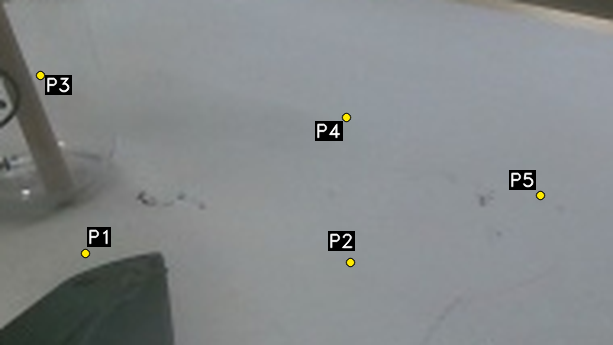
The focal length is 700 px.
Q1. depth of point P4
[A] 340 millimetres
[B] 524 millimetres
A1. A

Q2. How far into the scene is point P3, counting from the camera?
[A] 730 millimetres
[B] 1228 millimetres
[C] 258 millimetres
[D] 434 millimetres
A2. C

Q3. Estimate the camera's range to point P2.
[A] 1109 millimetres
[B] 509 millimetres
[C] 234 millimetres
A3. C

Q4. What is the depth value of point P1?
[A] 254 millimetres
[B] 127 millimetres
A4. A

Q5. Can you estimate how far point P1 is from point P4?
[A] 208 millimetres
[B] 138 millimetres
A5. B

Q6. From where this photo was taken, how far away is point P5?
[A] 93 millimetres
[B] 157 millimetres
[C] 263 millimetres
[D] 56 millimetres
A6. C

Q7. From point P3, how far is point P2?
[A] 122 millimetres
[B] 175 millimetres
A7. A

